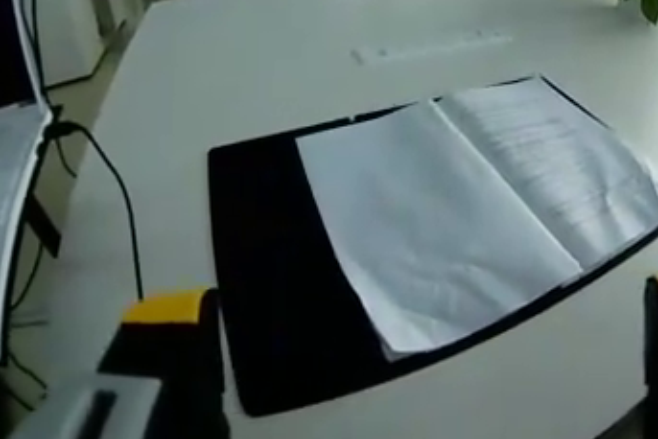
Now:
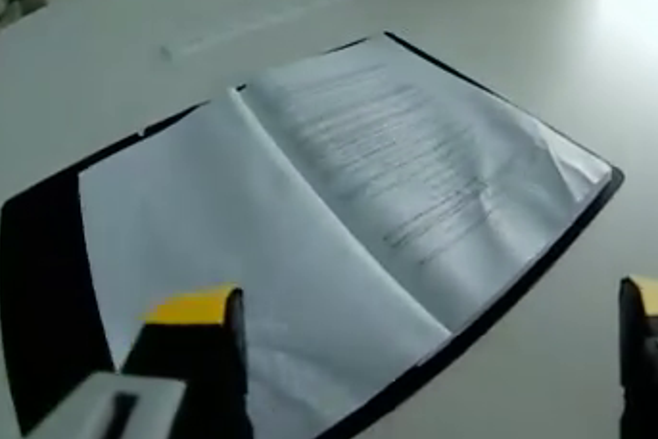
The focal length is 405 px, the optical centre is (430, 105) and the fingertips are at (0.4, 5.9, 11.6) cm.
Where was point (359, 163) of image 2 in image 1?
[531, 164]
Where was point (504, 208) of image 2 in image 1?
[619, 205]
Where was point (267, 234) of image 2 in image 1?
[470, 199]
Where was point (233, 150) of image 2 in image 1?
[438, 142]
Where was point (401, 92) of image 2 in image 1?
[555, 123]
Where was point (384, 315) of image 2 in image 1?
[545, 252]
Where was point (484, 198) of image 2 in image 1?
[608, 198]
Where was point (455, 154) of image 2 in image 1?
[591, 169]
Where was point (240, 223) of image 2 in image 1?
[450, 190]
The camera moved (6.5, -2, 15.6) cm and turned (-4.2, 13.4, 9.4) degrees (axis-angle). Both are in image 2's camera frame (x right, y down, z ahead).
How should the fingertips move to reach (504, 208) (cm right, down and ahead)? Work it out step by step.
In image 1: (619, 205)
Lens distortion: too large to triangulate
Depth ≈ 26.4 cm
Right of the camera ≈ 5.0 cm
Down from the camera ≈ 7.0 cm
From the fingertips = (right, down, depth) − fingertips = (5.0, 7.0, 26.4) − (0.4, 5.9, 11.6) = (4.6, 1.1, 14.8) cm
Between the fingers? no
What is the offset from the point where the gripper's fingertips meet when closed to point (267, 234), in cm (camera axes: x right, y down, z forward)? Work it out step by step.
In image 1: (470, 199)
Lens distortion: too large to triangulate
Depth ≈ 23.7 cm
Right of the camera ≈ -10.6 cm
Down from the camera ≈ 8.4 cm
From the fingertips = (right, down, depth) − fingertips = (-10.6, 8.4, 23.7) − (0.4, 5.9, 11.6) = (-11.0, 2.5, 12.1) cm
Between the fingers? no
